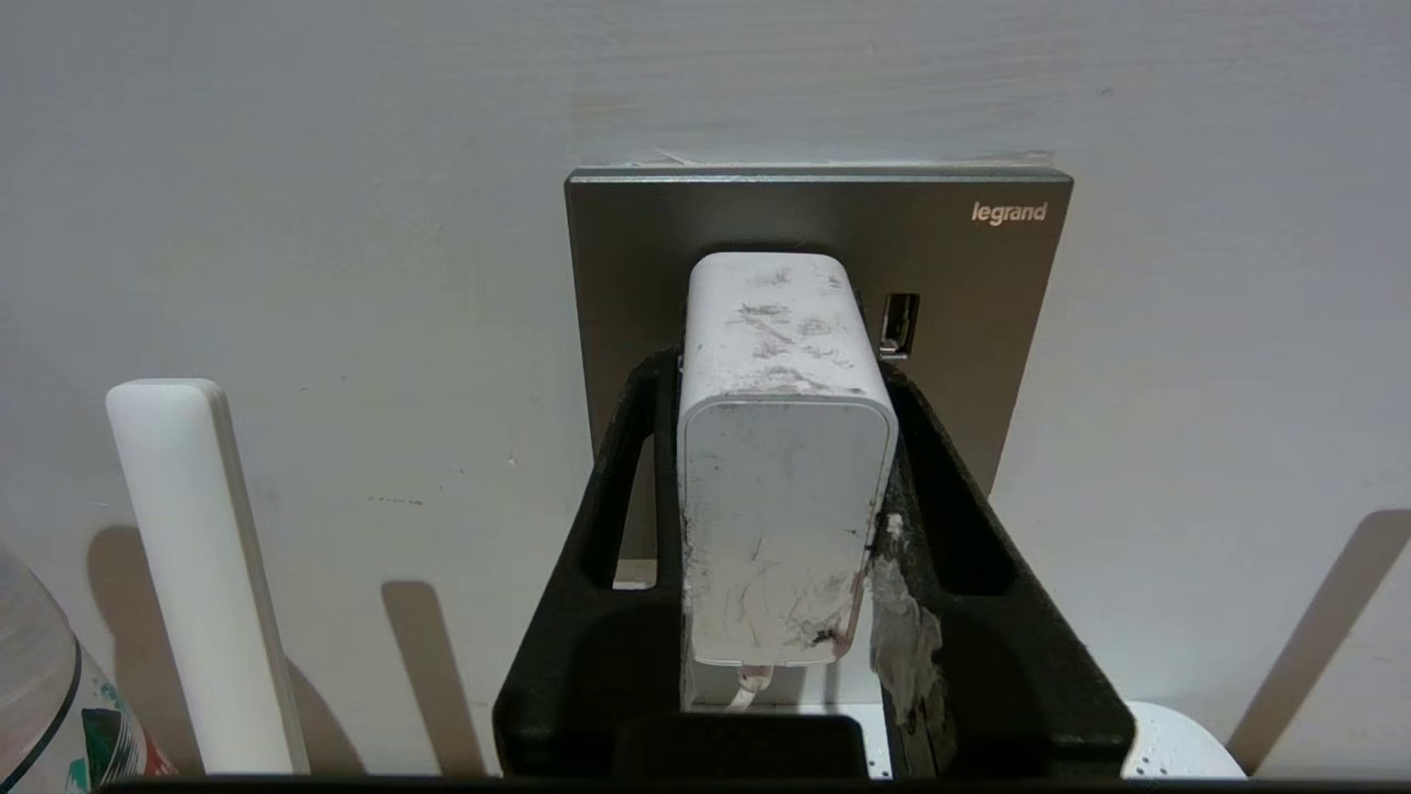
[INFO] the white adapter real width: 3.0 cm
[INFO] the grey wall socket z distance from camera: 12.0 cm
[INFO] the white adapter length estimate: 7.1 cm
